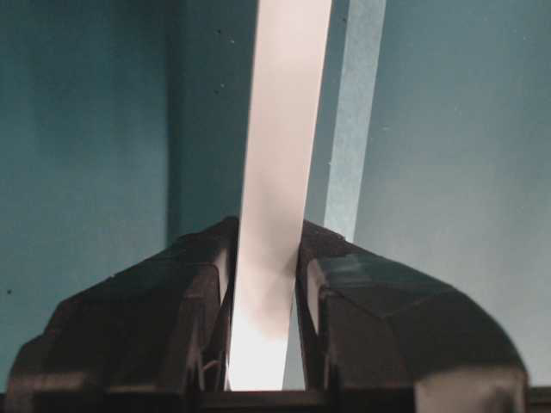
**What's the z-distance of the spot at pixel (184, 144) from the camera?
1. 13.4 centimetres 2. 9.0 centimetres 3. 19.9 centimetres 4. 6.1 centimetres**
3

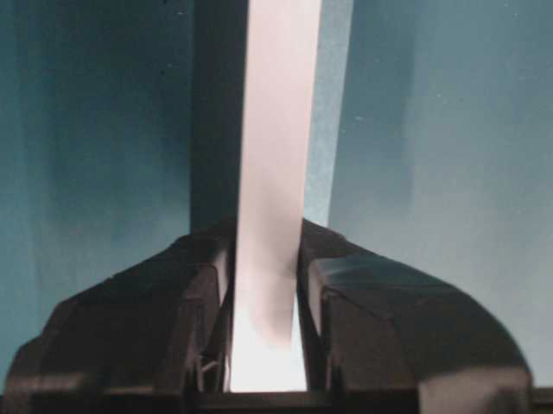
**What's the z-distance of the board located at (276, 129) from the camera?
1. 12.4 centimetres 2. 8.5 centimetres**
1

